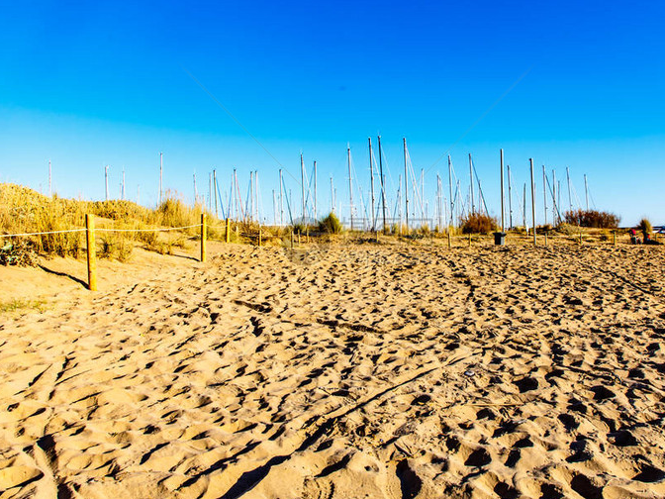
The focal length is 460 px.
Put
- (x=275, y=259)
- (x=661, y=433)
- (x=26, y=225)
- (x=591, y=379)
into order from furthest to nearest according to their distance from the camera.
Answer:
(x=275, y=259) → (x=26, y=225) → (x=591, y=379) → (x=661, y=433)

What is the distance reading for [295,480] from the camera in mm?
2144

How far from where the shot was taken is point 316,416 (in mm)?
2879

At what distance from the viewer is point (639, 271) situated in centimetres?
940

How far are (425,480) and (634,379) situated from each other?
2339 mm

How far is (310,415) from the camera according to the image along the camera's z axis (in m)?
2.89

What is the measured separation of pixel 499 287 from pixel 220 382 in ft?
18.2

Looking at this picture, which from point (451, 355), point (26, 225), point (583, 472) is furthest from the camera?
point (26, 225)

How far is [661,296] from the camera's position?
6782 millimetres

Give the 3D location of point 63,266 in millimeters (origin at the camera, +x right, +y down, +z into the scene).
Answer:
(-4573, 295, 8051)

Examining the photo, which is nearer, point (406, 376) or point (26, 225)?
point (406, 376)

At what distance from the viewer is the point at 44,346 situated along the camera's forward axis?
14.2ft

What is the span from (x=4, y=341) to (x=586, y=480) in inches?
192

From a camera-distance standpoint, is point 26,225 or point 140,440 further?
point 26,225

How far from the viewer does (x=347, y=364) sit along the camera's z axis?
3.91 m

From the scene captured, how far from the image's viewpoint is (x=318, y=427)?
274cm

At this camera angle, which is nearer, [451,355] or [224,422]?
[224,422]

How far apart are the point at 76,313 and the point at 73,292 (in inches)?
56.9

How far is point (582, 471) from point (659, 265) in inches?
415

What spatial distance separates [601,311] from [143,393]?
553cm

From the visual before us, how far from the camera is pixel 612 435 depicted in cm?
258

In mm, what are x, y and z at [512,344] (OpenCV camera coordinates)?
(1799, 946, 4469)

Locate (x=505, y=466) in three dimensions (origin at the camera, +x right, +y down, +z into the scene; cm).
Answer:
(87, 109, 226)
